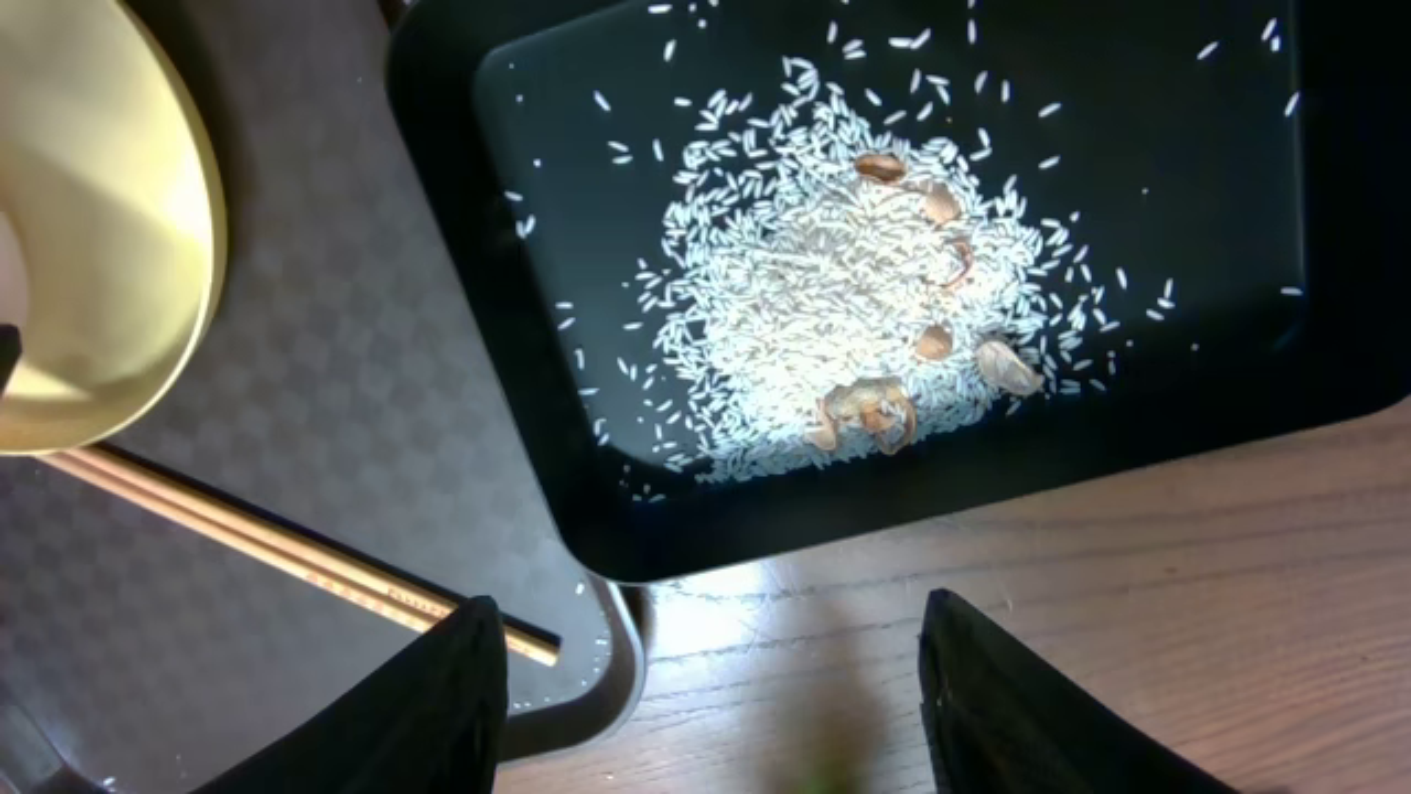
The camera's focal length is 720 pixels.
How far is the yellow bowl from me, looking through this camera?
24.7 centimetres.

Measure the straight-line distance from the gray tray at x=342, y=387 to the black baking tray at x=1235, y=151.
31.7 centimetres.

